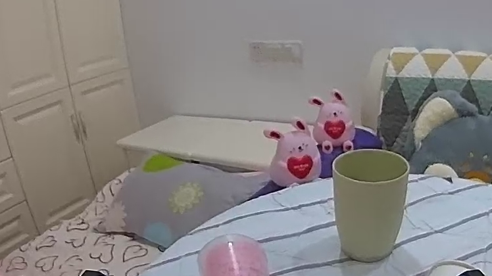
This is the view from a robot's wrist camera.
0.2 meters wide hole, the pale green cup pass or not Yep.
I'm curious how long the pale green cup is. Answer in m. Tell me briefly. Looks like 0.121 meters.
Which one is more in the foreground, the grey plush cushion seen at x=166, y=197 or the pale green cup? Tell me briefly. the pale green cup
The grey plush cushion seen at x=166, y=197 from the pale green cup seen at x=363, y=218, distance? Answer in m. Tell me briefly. Roughly 0.991 meters.
